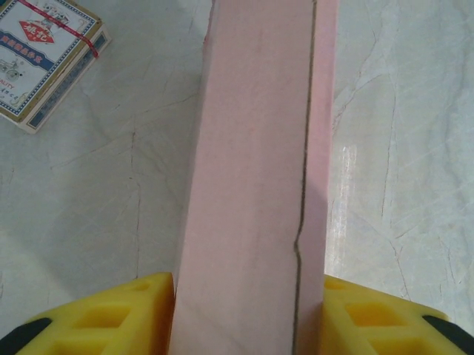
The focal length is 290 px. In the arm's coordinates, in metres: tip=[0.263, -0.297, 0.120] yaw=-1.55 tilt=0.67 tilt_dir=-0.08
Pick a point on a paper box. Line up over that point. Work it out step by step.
Paper box: at (252, 170)
Where the gripper would land: (235, 288)
Gap right in the picture: about 0.001 m
Gap up in the picture: about 0.030 m
Picture right, in the arm's axes = (cos(yaw), sin(yaw)) = (cos(-1.55), sin(-1.55)) = (0.021, -1.000)
Picture up, in the arm's axes = (-sin(yaw), cos(yaw)) = (1.000, 0.021)
Move = gap right * picture right + gap up * picture up = 0.001 * (0.021, -1.000) + 0.030 * (1.000, 0.021) = (0.030, 0.000) m
New position = tip + move = (0.263, -0.297) + (0.030, 0.000) = (0.293, -0.297) m
Length of the move = sqrt(0.030^2 + 0.000^2) = 0.030 m
Lined up already (within 0.02 m)? 0.030 >= 0.02, so no
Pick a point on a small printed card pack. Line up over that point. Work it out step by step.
Small printed card pack: at (44, 63)
Where the gripper would land: (235, 288)
Gap right in the picture: about -0.114 m
Gap up in the picture: about 0.126 m
Picture right, in the arm's axes = (cos(yaw), sin(yaw)) = (cos(-1.55), sin(-1.55)) = (0.021, -1.000)
Picture up, in the arm's axes = (-sin(yaw), cos(yaw)) = (1.000, 0.021)
Move = gap right * picture right + gap up * picture up = -0.114 * (0.021, -1.000) + 0.126 * (1.000, 0.021) = (0.124, 0.117) m
New position = tip + move = (0.263, -0.297) + (0.124, 0.117) = (0.387, -0.180) m
Length of the move = sqrt(0.124^2 + 0.117^2) = 0.170 m
Lined up already (within 0.02 m)? 0.170 >= 0.02, so no
